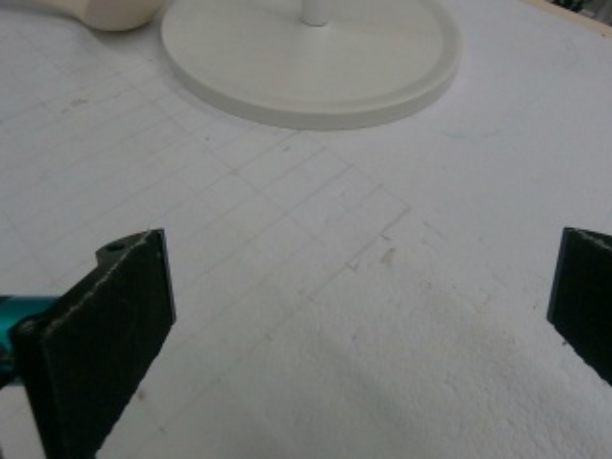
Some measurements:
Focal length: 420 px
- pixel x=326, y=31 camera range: 11.1 inches
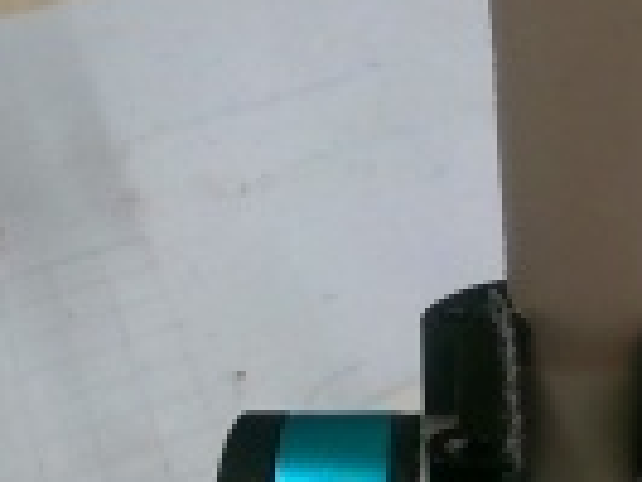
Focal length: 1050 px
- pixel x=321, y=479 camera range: 3.3 inches
